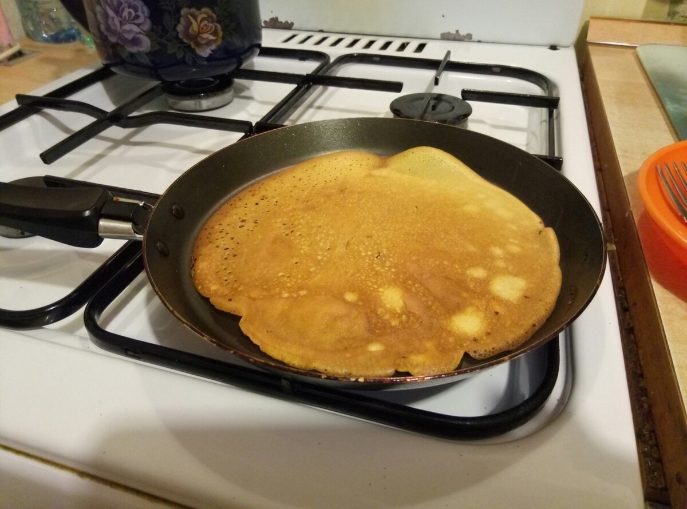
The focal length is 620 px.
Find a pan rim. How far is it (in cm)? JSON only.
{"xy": [394, 378], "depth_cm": 28.9}
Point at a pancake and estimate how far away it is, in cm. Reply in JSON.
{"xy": [379, 265], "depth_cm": 38.0}
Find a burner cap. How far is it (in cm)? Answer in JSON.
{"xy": [431, 107], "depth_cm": 51.2}
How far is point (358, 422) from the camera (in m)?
0.308
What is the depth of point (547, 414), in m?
0.311
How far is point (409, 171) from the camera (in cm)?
45.7
